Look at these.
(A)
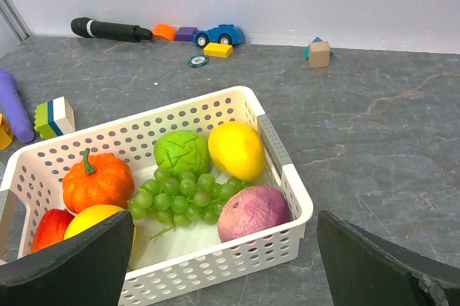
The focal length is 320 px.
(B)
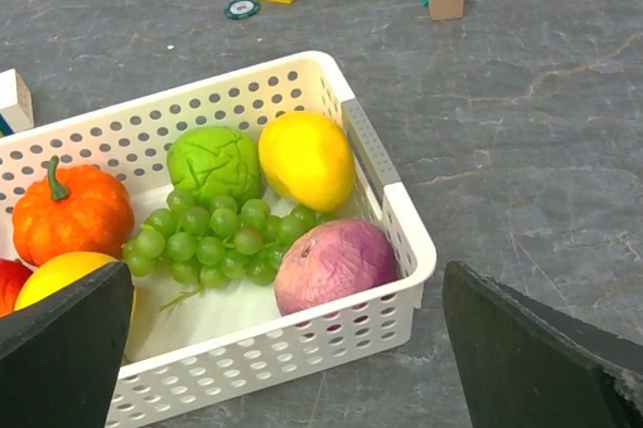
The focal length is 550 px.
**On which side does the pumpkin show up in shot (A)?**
left

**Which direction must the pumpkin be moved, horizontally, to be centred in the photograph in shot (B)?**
right

